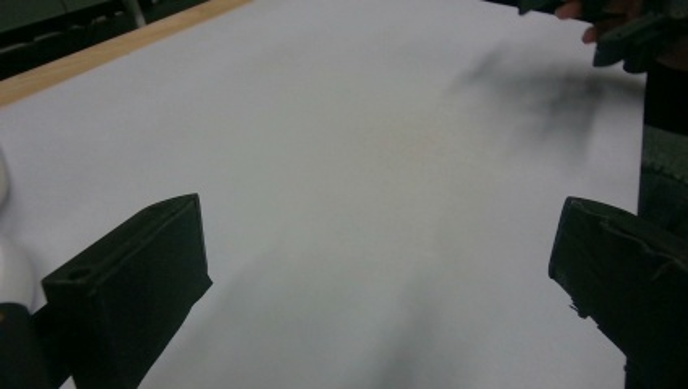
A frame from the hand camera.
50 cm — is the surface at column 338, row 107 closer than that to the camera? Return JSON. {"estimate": true}
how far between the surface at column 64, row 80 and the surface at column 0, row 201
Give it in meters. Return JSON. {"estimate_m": 0.17}
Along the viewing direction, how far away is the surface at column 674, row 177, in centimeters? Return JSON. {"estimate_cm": 33}
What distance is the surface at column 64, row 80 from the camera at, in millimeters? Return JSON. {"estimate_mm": 358}
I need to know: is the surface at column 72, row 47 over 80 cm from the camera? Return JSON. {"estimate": true}
